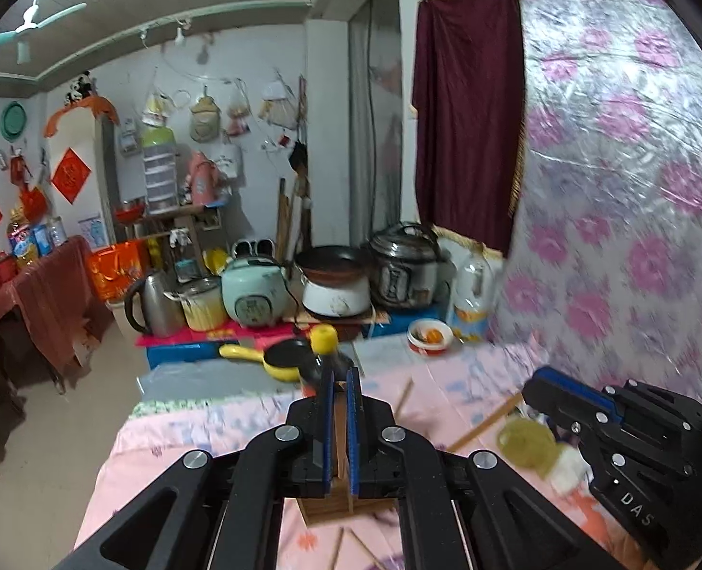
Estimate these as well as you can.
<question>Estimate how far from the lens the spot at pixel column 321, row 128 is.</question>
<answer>194.6 centimetres</answer>
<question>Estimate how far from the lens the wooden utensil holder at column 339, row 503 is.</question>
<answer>31.5 centimetres</answer>
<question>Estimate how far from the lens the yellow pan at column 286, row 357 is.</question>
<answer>70.9 centimetres</answer>
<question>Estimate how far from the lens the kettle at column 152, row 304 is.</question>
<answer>81.5 centimetres</answer>
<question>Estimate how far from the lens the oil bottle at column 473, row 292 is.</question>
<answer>78.2 centimetres</answer>
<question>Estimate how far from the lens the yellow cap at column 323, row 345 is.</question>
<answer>35.7 centimetres</answer>
